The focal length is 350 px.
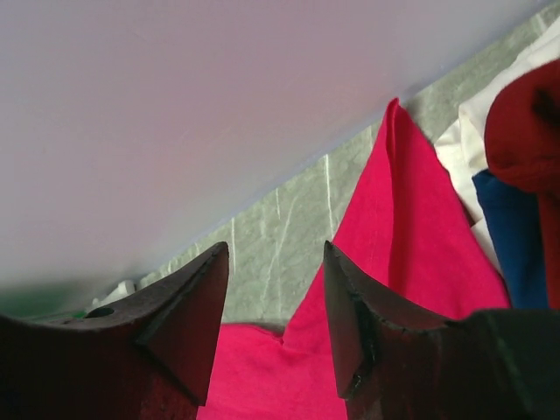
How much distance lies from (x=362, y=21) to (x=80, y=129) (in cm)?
15.8

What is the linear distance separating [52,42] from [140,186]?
0.489ft

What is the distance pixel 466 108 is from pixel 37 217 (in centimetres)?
31.7

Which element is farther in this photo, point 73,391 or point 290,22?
point 290,22

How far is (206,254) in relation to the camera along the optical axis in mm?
128

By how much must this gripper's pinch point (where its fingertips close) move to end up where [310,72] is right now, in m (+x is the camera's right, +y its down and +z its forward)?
(0.018, -0.094, 0.042)

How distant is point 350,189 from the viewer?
27.5 centimetres

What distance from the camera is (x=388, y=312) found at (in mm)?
75

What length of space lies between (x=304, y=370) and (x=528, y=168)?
0.251m

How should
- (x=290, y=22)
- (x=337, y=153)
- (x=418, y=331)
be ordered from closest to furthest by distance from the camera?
(x=418, y=331) → (x=290, y=22) → (x=337, y=153)

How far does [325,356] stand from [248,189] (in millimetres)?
165

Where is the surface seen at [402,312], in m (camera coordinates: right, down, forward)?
(0.025, 0.023, 0.075)

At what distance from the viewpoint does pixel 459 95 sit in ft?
0.695

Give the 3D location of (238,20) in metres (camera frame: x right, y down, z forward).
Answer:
(-0.021, -0.080, 0.146)

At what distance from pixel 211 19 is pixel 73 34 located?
0.054m

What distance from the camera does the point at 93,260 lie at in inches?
17.19

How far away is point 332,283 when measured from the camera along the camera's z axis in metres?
0.117

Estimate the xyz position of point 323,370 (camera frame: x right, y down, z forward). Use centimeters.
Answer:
(3.1, 13.8, 29.1)

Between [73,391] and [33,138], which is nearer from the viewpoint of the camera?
[73,391]

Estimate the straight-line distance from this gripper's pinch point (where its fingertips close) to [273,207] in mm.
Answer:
195

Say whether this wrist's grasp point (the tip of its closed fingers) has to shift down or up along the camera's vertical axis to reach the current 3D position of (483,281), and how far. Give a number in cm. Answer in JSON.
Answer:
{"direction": "down", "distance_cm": 2.4}

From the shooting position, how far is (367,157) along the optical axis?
26.2 cm

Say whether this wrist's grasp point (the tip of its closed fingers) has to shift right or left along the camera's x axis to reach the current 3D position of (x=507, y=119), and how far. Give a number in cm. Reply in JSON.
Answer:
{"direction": "right", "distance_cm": 9.5}

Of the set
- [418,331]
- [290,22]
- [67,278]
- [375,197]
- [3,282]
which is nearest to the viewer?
[418,331]

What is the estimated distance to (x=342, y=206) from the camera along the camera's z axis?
280 mm

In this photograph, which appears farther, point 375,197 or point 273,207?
point 273,207

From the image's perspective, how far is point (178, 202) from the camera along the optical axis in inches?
12.78
